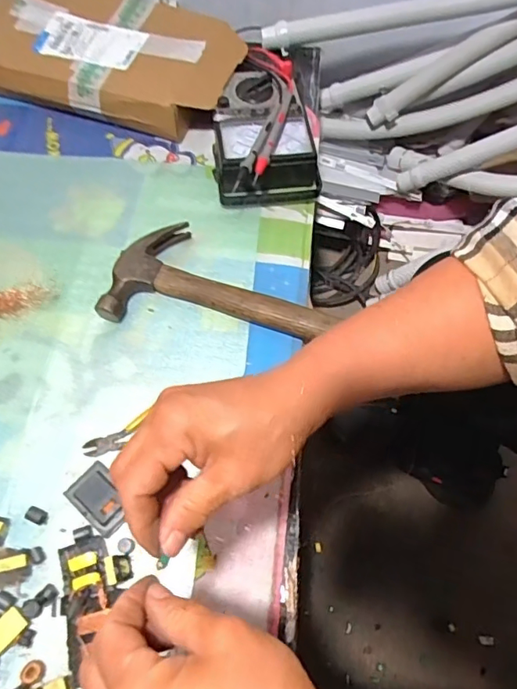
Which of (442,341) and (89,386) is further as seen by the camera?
(89,386)

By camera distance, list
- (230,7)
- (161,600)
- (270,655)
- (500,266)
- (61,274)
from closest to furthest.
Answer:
(270,655) < (161,600) < (500,266) < (61,274) < (230,7)

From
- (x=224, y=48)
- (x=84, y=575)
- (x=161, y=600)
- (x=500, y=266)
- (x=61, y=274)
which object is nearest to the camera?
(x=161, y=600)

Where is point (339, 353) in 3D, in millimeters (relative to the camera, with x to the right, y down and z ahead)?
(47, 6, 300)

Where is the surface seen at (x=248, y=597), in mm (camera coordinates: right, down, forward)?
(-9, 214, 437)

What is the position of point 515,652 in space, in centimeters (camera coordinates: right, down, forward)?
(33.0, 39.7, 66.2)

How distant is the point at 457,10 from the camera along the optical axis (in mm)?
694

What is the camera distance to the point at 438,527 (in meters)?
0.739

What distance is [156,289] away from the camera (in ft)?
1.780

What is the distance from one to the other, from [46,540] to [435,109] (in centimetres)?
78.2

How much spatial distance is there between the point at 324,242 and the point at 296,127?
339 millimetres

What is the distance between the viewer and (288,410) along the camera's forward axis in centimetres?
28.1

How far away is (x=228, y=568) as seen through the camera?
1.457ft

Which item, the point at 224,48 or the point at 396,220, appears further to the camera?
the point at 396,220

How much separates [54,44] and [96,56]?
0.187ft

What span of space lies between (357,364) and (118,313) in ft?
1.015

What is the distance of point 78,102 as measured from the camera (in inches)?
24.89

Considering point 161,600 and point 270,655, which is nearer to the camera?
point 270,655

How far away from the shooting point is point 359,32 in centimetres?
72.7

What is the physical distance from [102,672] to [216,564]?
0.715 ft

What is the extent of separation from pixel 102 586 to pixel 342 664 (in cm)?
39.0

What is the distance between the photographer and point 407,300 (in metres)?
0.316

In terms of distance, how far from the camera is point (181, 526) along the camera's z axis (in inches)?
10.94
